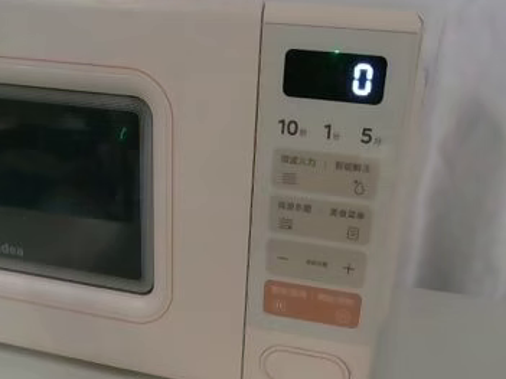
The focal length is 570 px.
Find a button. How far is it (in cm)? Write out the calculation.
Location: (303, 369)
Edge pixels: (262, 362), (350, 377)
Size in pixels = sqrt((350 - 262)^2 + (377 - 362)^2) = 89 px
Actual size: about 5.6 cm
Depth = focal length * actual size / size in pixels = 570 * 5.6 / 89 = 35.9 cm
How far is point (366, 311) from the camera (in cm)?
33.5
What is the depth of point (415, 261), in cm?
67.9
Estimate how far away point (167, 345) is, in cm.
37.8
